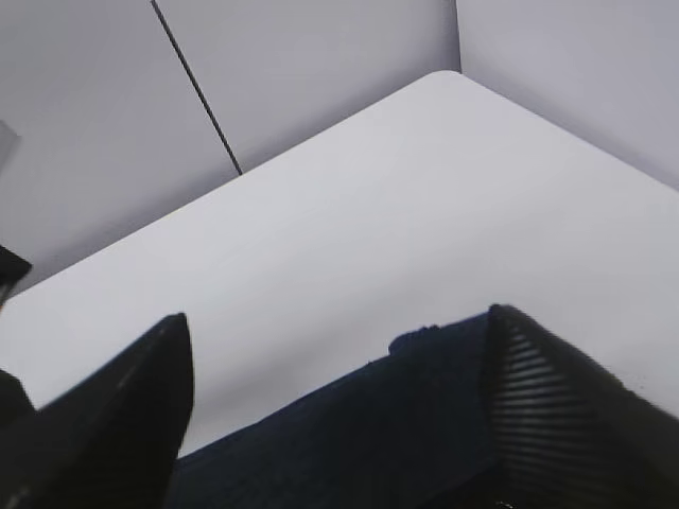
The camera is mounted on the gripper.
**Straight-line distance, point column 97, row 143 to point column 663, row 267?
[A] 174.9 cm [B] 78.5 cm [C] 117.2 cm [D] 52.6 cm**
[D] 52.6 cm

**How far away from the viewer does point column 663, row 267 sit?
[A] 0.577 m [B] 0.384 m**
[B] 0.384 m

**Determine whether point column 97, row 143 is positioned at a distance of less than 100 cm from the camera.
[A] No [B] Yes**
[B] Yes

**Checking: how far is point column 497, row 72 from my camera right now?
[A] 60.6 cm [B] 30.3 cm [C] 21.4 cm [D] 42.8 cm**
[A] 60.6 cm

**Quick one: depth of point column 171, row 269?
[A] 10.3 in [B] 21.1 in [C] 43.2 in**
[B] 21.1 in

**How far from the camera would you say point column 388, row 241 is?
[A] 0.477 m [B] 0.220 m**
[A] 0.477 m

